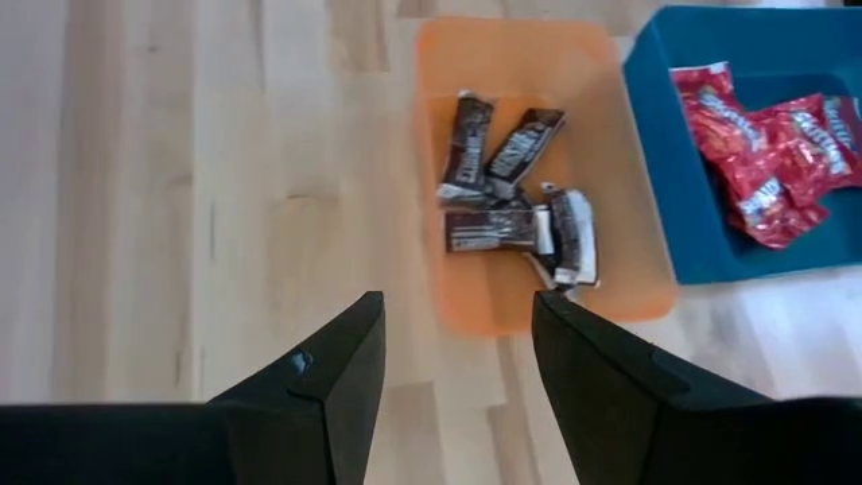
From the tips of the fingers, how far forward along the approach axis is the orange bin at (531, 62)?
approximately 22.5 centimeters

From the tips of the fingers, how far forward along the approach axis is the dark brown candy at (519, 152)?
approximately 20.2 centimeters

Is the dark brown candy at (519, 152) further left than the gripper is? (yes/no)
no

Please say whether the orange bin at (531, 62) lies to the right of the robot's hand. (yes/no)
yes

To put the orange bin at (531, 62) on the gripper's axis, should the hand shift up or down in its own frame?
up

